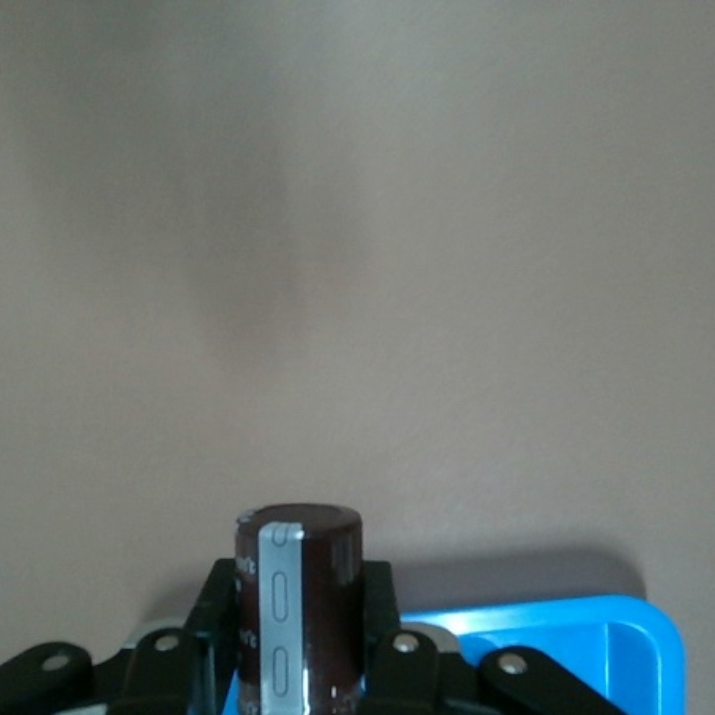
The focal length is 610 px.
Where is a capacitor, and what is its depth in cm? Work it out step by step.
Location: (297, 551)
Opposite edges: (240, 621), (362, 621)
Size in pixels = 362 - 240 = 122 px
Actual size ≈ 2.7 cm
Depth = focal length * actual size / size in pixels = 610 * 2.7 / 122 = 13.5 cm
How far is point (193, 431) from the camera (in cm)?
29.8
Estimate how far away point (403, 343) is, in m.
0.29
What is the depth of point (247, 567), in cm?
13.3
